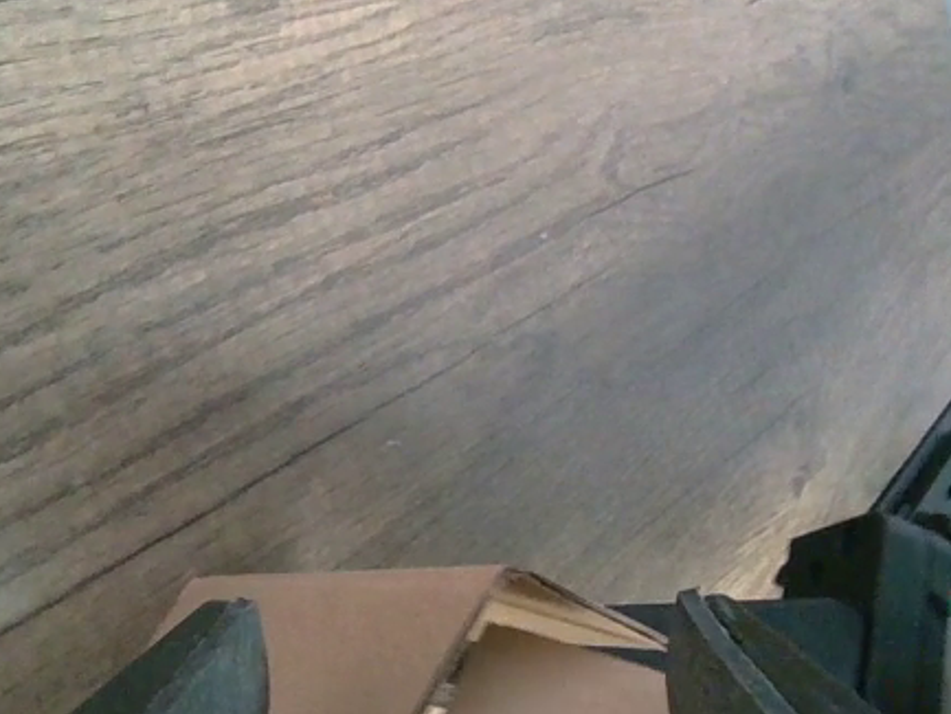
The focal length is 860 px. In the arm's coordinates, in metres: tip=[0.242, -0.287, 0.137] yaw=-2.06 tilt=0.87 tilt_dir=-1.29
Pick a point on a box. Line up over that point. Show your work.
Box: pixel (389, 710)
Going straight down, the gripper lands at: (101, 548)
Gap right in the image ≈ 0.000 m
Gap up in the image ≈ -0.010 m
Image right, in the arm's axes = (cos(yaw), sin(yaw)) = (cos(-2.06), sin(-2.06)) = (-0.470, -0.883)
Image up, in the arm's axes = (-sin(yaw), cos(yaw)) = (0.883, -0.470)
Move = gap right · image right + gap up · image up = 0.000 · (-0.470, -0.883) + (-0.010) · (0.883, -0.470) = (-0.009, 0.005) m
Target = tip + move = (0.242, -0.287) + (-0.009, 0.005) = (0.233, -0.282) m
Distance to move = √((-0.009)² + 0.005²) = 0.010 m
Already lined up (within 0.02 m)? 0.010 < 0.02, so yes
